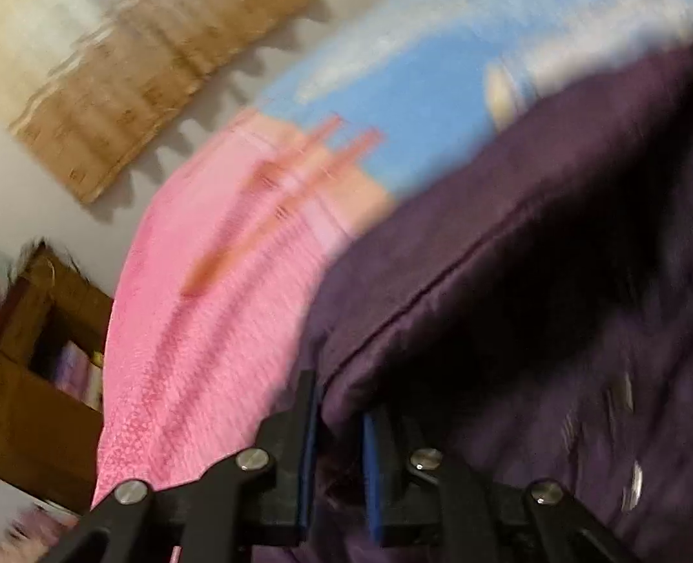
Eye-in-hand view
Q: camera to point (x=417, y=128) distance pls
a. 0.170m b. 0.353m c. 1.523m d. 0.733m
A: b.
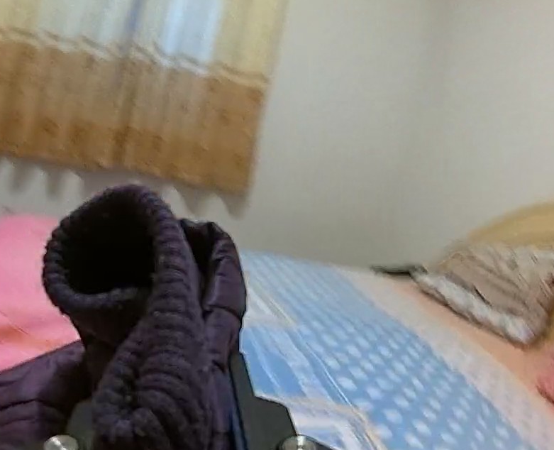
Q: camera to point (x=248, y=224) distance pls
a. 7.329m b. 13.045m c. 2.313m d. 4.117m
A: c.
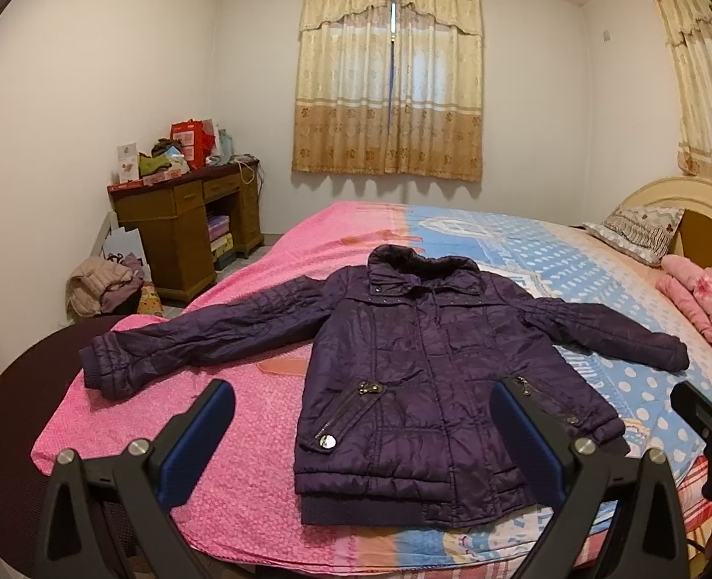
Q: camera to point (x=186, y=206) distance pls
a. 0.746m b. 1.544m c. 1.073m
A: b.
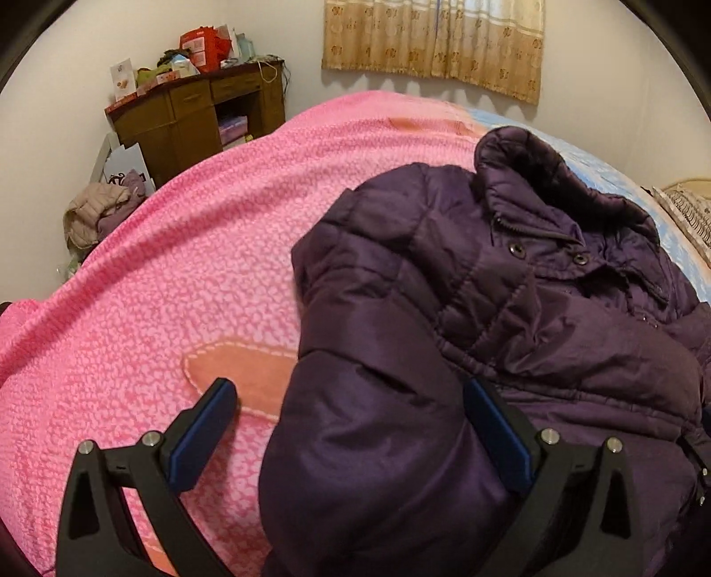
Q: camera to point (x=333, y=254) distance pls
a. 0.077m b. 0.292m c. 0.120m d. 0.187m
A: c.
